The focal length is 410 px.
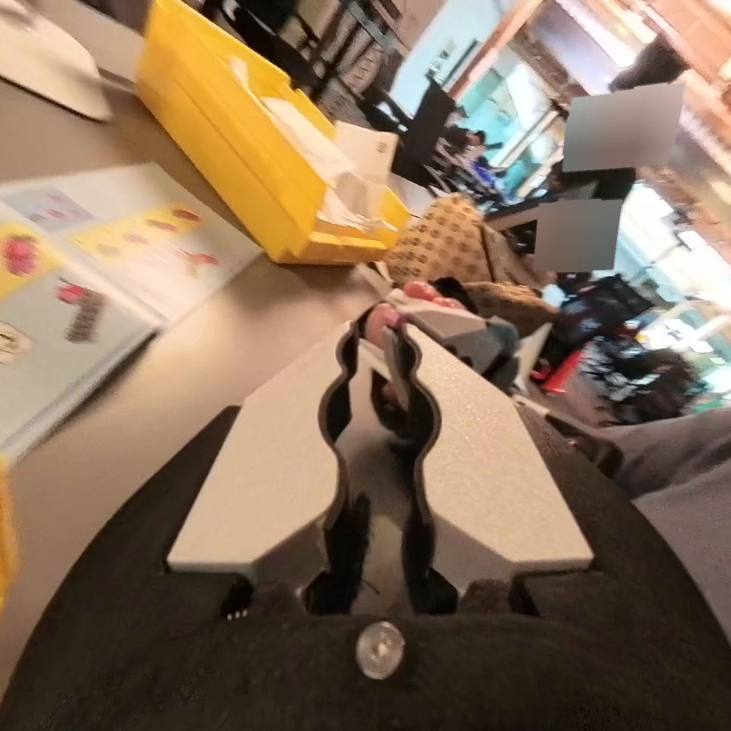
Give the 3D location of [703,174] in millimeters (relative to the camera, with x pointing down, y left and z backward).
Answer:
(-2291, -4103, -4779)

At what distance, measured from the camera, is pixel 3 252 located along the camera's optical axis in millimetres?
211

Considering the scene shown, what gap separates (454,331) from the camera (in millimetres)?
189

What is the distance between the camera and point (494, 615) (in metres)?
0.05

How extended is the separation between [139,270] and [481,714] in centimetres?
32.7

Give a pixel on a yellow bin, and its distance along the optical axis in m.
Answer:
(256,177), 0.420 m

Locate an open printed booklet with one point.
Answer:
(70, 283)

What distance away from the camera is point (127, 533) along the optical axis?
0.07m

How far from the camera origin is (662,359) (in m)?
4.57

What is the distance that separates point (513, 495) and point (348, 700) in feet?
0.14

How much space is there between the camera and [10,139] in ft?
1.00

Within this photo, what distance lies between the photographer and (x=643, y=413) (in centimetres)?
431.1

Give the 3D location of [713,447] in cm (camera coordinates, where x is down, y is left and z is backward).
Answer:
(6.4, -27.0, -30.1)

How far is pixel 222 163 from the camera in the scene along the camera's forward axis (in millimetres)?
439

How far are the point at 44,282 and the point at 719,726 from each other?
27.8cm

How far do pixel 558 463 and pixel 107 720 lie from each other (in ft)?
0.25
